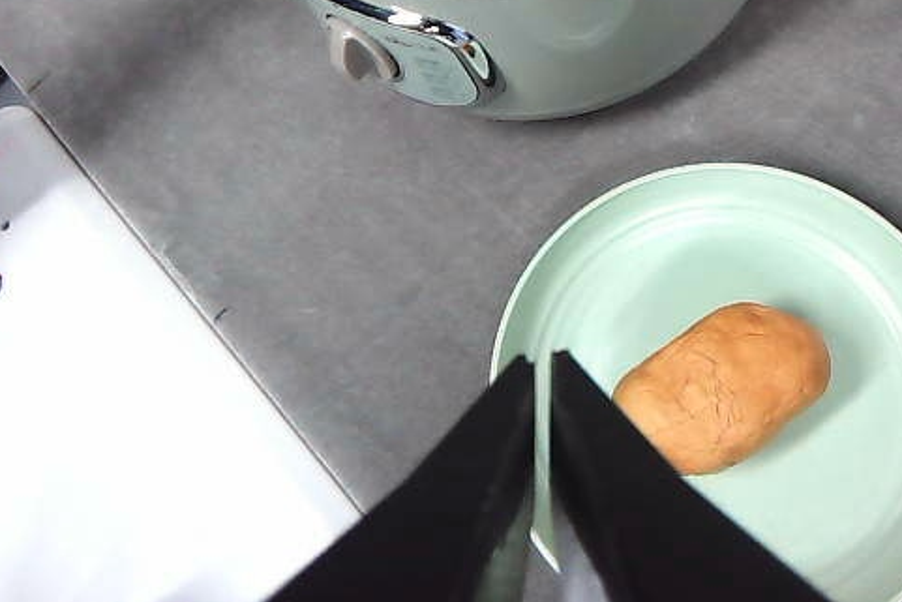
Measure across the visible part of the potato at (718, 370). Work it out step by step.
Physical size ≈ 5.2 cm
Opposite edges: (688, 328), (770, 440)
Apparent size = √((770 − 688)² + (440 − 328)²) = 139 px
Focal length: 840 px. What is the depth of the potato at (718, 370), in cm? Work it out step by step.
Distance = focal length × physical size ÷ apparent size = 840 × 5.2 ÷ 139 = 31.4 cm
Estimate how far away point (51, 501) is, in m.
0.43
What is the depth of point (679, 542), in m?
0.07
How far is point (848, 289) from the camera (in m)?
0.37
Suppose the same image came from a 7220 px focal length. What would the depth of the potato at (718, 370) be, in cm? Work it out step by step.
Distance = focal length × physical size ÷ apparent size = 7220 × 5.2 ÷ 139 = 270.1 cm
